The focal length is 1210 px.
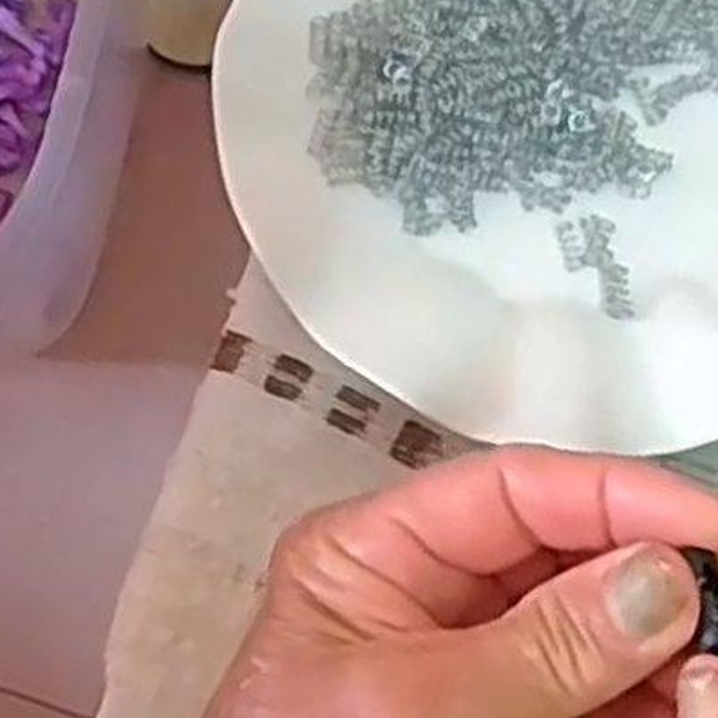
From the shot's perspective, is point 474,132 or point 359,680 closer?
point 359,680

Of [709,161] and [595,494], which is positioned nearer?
[595,494]

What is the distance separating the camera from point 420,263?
1.032ft

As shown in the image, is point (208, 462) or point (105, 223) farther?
point (105, 223)

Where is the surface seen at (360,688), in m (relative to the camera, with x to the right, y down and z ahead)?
(0.000, 0.059, 0.224)

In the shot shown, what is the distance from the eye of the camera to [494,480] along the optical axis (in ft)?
0.792

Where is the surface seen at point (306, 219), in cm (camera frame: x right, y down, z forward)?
(-1.3, -3.5, 30.8)

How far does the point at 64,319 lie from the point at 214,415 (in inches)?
20.25

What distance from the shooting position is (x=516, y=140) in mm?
320

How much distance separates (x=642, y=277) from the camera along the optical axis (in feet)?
1.038

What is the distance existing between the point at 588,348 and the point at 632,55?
0.086 m

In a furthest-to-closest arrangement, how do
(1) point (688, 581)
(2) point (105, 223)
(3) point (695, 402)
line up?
(2) point (105, 223)
(3) point (695, 402)
(1) point (688, 581)

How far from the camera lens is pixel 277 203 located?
306 millimetres

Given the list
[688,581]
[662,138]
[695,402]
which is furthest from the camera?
[662,138]

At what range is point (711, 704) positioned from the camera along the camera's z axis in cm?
21.8

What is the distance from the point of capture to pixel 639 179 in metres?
0.323

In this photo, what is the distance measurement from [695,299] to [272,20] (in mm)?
132

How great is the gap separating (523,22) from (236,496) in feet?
0.489

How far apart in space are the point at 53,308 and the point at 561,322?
0.542 m

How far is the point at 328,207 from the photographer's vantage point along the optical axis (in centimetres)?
31.1

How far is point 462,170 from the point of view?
31.9cm

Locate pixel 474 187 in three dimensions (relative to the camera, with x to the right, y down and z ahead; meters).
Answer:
(0.031, -0.045, 0.319)

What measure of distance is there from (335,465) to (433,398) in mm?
34
